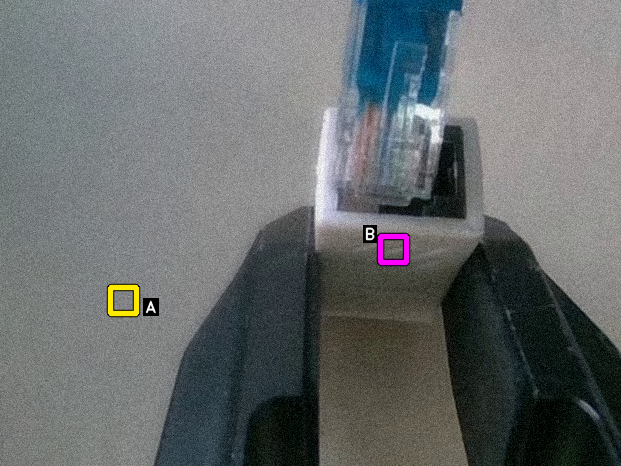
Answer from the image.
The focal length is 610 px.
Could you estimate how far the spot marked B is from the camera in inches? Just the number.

3.1

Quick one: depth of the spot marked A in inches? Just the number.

4.1

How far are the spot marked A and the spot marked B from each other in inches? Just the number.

2.0

